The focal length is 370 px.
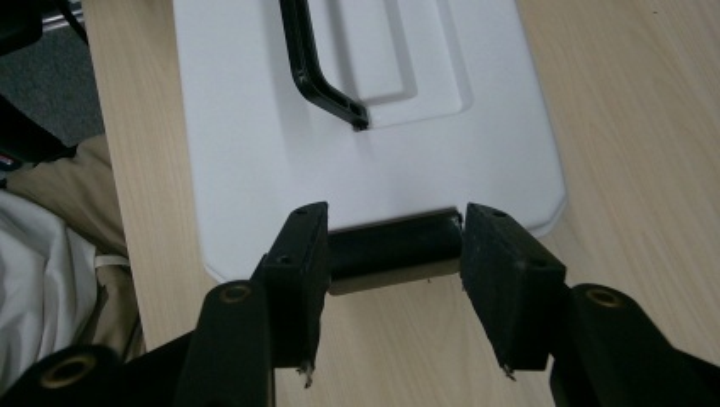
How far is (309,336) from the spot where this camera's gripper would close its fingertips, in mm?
46

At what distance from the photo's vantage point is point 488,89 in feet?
0.59

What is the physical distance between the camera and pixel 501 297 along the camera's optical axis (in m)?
0.08

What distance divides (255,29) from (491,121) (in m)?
0.13

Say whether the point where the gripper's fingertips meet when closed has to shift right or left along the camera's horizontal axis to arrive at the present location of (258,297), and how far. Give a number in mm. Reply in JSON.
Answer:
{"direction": "left", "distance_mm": 27}

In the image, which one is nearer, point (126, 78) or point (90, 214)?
point (126, 78)

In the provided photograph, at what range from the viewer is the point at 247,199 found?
0.18 metres

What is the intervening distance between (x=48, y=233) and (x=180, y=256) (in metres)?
0.19

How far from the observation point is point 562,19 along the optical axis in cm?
33.5

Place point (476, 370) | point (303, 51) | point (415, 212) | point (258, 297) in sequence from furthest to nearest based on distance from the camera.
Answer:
point (476, 370), point (415, 212), point (303, 51), point (258, 297)

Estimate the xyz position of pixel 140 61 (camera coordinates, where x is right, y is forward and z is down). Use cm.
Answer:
(-21.1, 35.2, -13.6)

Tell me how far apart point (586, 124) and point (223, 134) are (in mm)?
301

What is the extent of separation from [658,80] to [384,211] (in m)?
0.31

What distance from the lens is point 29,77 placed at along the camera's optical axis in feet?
3.62

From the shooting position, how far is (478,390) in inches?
11.46

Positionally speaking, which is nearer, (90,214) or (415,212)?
(415,212)

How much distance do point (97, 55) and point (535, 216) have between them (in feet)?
1.35

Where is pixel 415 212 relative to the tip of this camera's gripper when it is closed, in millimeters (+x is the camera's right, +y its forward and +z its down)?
(17, 59, -2)

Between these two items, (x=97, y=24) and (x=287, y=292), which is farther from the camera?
(x=97, y=24)

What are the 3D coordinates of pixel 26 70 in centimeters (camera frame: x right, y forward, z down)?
(-100.3, 110.6, -40.1)

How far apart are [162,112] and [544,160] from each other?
0.33m

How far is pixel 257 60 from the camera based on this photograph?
188mm

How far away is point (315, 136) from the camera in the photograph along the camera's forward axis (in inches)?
7.07

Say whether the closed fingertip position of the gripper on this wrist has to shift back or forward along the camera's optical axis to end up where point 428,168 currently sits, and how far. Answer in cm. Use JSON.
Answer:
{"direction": "forward", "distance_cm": 6.2}

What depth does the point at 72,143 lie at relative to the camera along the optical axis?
3.511 feet

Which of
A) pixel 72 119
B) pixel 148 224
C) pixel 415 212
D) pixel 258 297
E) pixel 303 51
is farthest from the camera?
pixel 72 119

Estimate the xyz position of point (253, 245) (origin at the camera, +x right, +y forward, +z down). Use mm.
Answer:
(-49, 172, 20)
